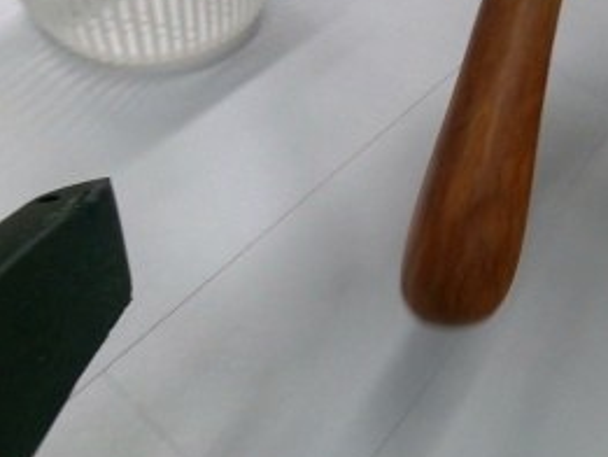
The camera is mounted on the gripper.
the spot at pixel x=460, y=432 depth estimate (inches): 7.4
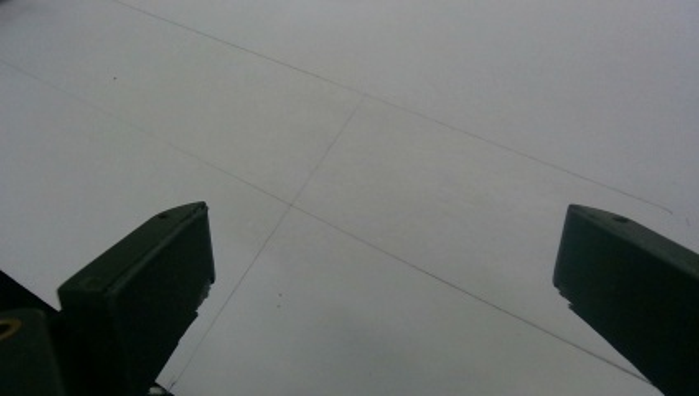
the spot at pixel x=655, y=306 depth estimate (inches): 2.8
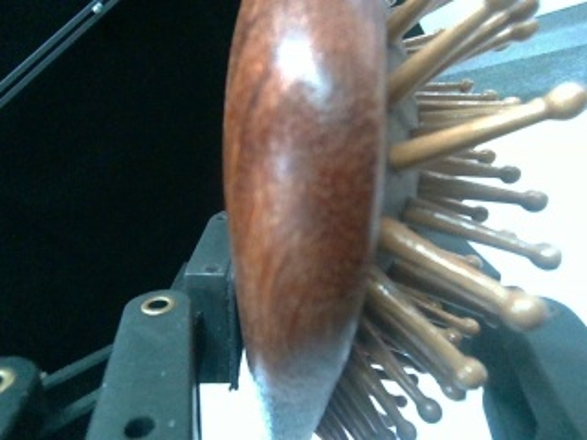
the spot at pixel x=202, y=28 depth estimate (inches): 47.2
